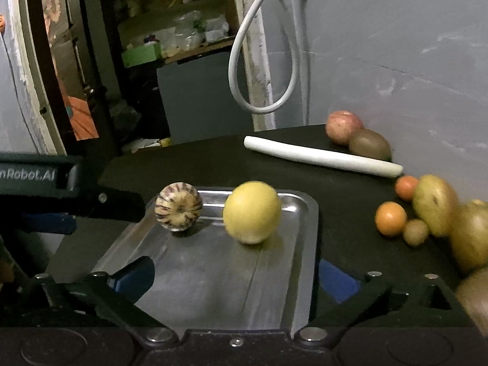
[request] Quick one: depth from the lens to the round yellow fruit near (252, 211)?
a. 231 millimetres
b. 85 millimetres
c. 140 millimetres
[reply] a
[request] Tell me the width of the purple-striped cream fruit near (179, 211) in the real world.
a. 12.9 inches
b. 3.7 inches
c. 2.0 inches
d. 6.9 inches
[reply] c
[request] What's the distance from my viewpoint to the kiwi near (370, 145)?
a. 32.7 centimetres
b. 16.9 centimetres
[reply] a
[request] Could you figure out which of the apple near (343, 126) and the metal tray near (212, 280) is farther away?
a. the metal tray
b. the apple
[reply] b
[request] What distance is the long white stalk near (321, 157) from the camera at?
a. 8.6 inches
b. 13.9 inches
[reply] b
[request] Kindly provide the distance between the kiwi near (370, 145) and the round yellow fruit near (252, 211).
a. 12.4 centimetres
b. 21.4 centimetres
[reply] b
